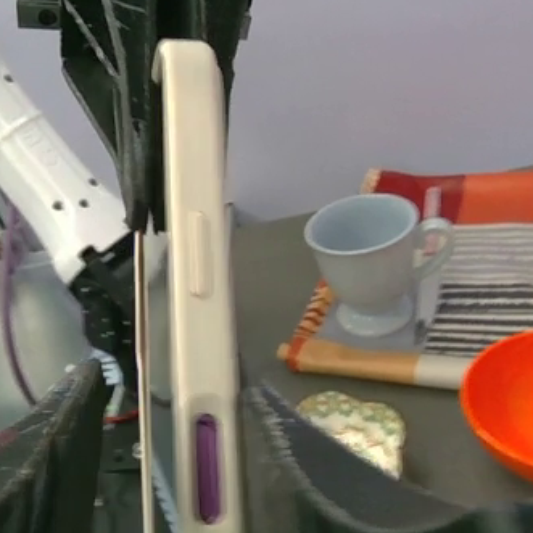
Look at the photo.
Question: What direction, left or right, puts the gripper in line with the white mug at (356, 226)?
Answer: right

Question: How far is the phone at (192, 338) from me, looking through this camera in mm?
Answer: 118

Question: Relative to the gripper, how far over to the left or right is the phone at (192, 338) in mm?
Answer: 5 to the right

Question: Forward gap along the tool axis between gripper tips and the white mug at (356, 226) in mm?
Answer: 295

